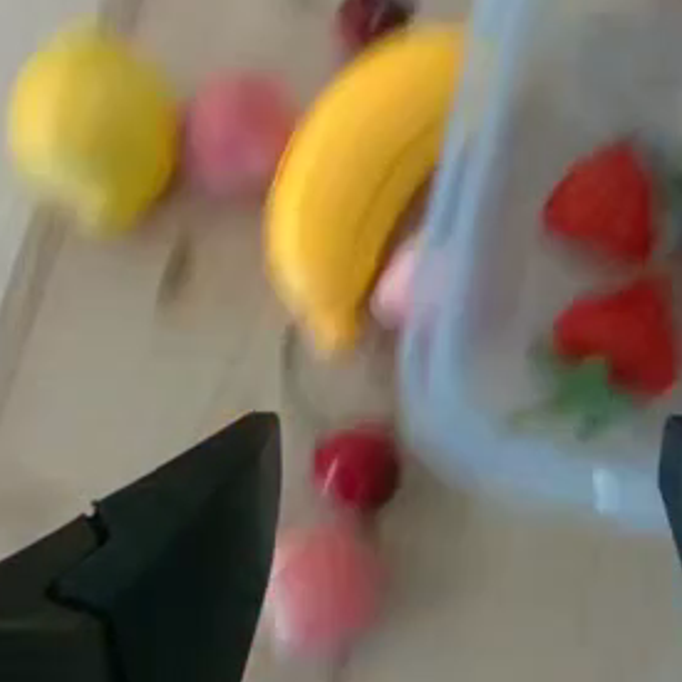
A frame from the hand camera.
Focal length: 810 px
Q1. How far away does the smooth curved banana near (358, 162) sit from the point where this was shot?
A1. 20.5 centimetres.

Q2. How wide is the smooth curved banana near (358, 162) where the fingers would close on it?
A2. 3.5 centimetres.

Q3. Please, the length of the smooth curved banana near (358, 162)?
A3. 8.3 centimetres.

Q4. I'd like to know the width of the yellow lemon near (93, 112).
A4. 4.7 centimetres.

